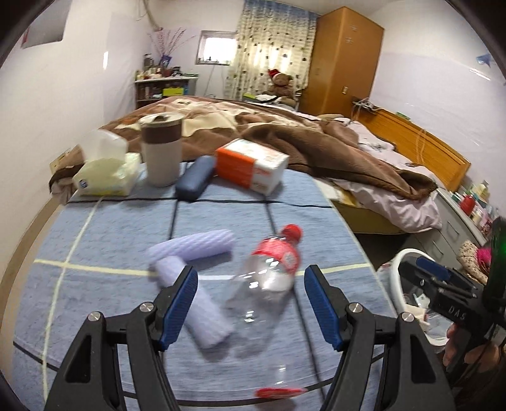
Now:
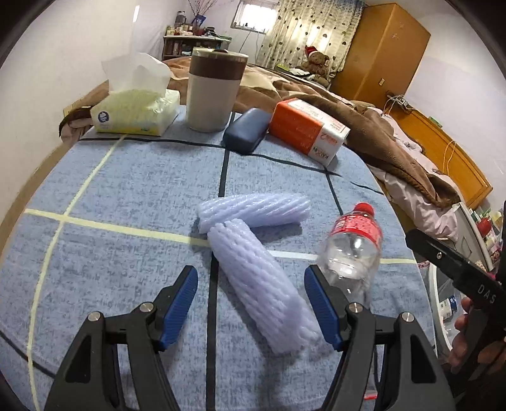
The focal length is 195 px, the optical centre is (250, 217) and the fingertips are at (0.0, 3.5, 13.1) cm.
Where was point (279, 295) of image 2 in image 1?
[202, 308]
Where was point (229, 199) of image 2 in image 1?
[170, 241]
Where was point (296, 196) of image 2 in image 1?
[222, 231]
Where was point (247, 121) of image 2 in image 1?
[193, 171]
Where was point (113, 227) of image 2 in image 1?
[98, 268]
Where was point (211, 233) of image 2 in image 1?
[157, 267]
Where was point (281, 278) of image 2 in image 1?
[204, 295]
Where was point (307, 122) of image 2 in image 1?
[242, 161]
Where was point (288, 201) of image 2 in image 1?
[212, 237]
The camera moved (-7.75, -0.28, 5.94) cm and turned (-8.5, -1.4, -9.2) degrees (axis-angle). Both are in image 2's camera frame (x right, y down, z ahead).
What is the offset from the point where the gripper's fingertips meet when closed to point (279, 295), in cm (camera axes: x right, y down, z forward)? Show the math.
Match in image 1: (202, 308)
Lens distortion: too large to triangulate
Depth by eye ≈ 12.2 cm
Right of the camera ≈ 2.0 cm
Down from the camera ≈ 5.2 cm
Offset = (right, down, depth) - fingertips = (2.0, 5.2, 12.2) - (0.0, 3.5, 13.1) = (2.0, 1.7, -0.9) cm
Would the fingertips close on that exact spot? maybe
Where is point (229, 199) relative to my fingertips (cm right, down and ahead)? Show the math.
Match in image 1: (170, 241)
Lens distortion: too large to triangulate
Depth by eye ≈ 16.5 cm
Right of the camera = (x - centre x) × depth / focal length = (229 - 250) × 16.5 / 195 = -1.8 cm
Down from the camera = (y - centre y) × depth / focal length = (199 - 217) × 16.5 / 195 = -1.5 cm
Offset = (right, down, depth) - fingertips = (-1.8, -1.5, 16.5) - (0.0, 3.5, 13.1) = (-1.8, -5.0, 3.4) cm
Would the fingertips close on that exact spot? no
